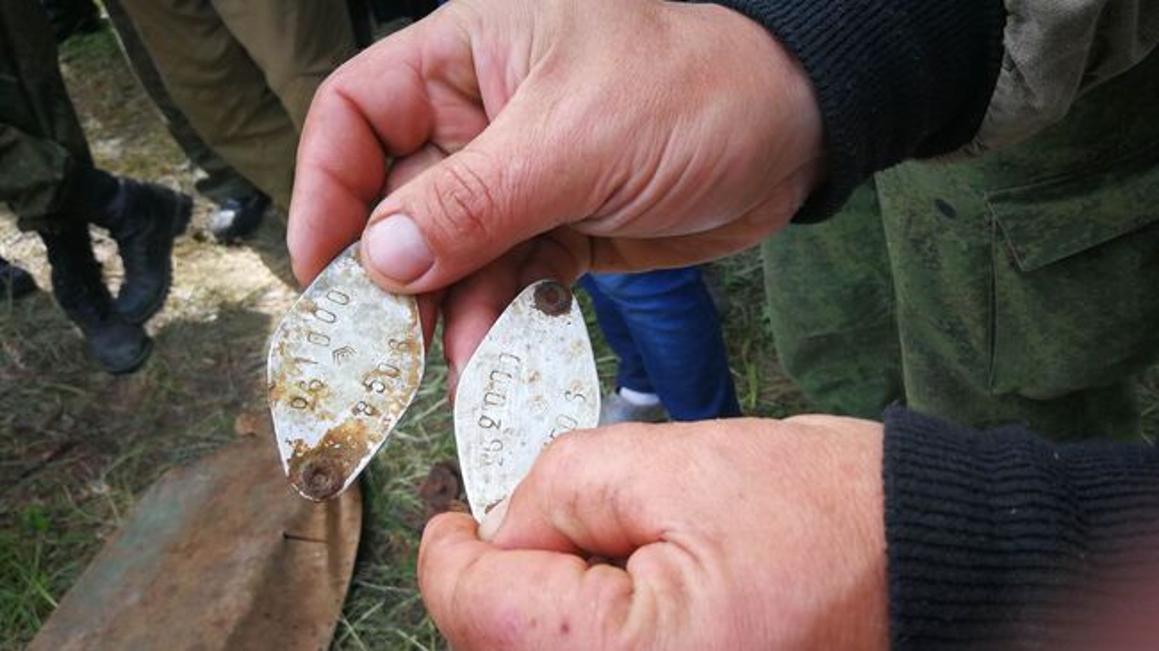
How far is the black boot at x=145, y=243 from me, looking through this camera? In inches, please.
90.3 in.

